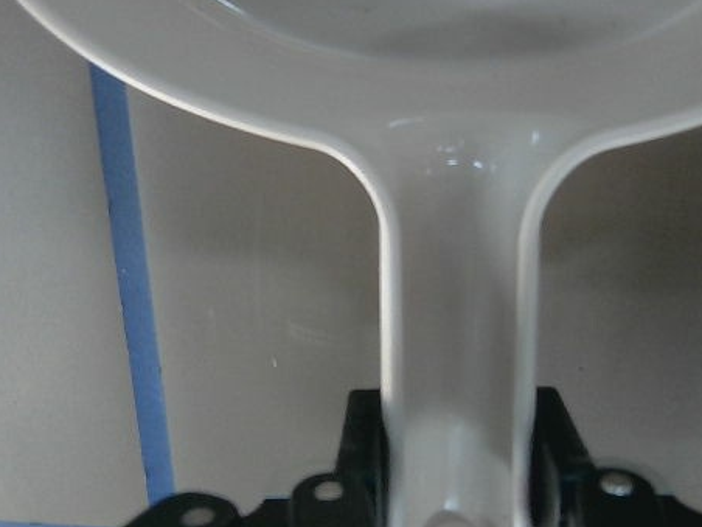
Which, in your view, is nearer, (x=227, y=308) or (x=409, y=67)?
(x=409, y=67)

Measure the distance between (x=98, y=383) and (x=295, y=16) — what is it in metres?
0.133

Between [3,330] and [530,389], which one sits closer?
[530,389]

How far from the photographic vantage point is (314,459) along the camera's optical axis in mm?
237

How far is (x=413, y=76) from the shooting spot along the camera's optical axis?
181 mm

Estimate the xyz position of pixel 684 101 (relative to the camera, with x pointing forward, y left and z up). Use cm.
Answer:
(13.3, -6.3, 3.0)

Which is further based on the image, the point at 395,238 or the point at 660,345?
the point at 660,345

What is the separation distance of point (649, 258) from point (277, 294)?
109 mm

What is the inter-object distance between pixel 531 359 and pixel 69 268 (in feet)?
0.491

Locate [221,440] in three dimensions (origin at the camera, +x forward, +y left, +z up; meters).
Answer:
(0.240, 0.042, -0.058)

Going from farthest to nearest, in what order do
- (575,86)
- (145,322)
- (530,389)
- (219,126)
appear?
(145,322), (219,126), (575,86), (530,389)

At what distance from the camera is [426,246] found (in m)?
0.149

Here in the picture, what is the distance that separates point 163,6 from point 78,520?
0.583ft

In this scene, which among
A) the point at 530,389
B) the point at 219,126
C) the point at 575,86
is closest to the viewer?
the point at 530,389

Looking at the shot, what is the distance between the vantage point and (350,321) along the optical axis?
22.1 centimetres

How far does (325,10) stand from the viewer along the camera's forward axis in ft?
0.597

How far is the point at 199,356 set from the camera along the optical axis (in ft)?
0.757

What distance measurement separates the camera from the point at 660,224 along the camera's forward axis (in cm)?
19.9

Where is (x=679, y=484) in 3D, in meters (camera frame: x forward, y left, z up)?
(0.224, -0.104, -0.070)

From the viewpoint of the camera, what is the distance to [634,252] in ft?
0.663

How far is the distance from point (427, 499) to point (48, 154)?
0.481 ft

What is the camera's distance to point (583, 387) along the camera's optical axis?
0.217 m

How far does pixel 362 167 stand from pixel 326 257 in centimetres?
7.6
